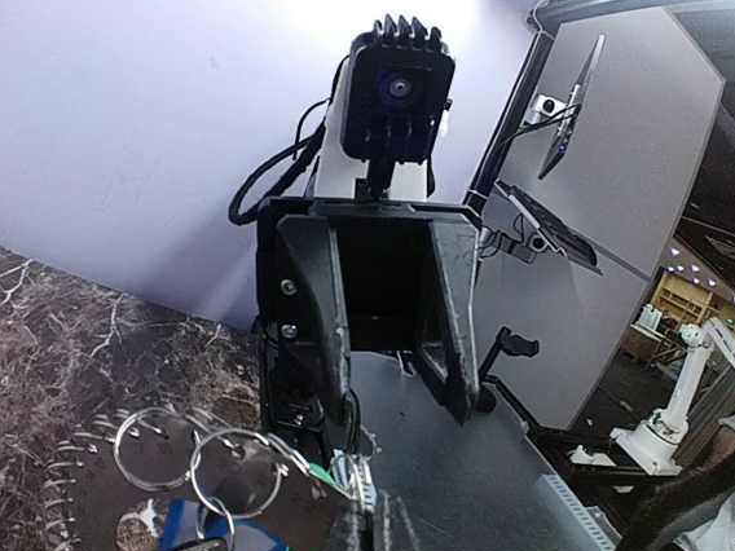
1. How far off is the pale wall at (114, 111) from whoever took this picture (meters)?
0.614 meters
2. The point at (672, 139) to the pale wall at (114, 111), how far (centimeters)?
147.3 centimeters
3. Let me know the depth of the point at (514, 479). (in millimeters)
599 millimeters
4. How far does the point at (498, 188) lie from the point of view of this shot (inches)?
29.9 inches
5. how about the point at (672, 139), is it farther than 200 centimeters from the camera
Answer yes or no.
no
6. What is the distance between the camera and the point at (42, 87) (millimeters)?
564 millimeters
